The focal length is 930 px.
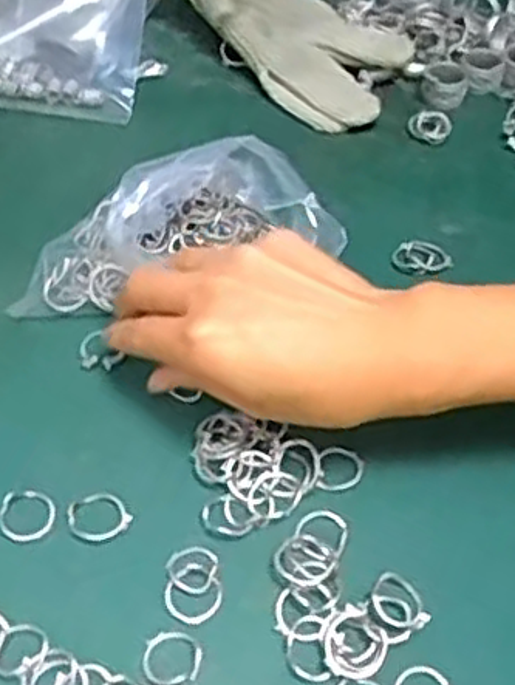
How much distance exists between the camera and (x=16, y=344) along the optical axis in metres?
0.436

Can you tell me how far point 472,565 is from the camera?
0.373 metres

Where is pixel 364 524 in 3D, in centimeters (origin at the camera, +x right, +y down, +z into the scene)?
(4.2, 7.1, 37.6)

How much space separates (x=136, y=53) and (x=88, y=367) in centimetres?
23.9

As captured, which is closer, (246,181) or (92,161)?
(246,181)

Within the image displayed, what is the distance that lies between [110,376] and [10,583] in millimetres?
102

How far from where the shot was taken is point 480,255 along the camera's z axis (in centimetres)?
48.2

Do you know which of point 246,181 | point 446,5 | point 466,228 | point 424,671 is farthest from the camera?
point 446,5

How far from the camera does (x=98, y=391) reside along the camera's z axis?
41.6 cm

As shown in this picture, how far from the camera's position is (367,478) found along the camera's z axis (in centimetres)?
38.9

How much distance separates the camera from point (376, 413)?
14.04 inches

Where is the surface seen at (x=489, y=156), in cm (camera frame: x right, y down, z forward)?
(13.4, -10.7, 53.0)

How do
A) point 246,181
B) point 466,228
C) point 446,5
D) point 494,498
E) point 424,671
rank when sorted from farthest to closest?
point 446,5
point 466,228
point 246,181
point 494,498
point 424,671

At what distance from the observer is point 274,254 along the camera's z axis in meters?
0.365

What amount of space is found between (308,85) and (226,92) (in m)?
0.052

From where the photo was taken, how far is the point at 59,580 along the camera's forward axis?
358mm

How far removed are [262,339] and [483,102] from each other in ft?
0.989

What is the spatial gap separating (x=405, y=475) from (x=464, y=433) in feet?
0.109

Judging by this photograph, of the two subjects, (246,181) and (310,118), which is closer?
(246,181)

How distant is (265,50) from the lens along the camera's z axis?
56.4cm

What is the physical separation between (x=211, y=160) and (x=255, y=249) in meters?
0.079

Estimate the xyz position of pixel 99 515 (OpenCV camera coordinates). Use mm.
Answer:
(-62, 68, 376)

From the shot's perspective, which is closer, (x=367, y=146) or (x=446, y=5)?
(x=367, y=146)
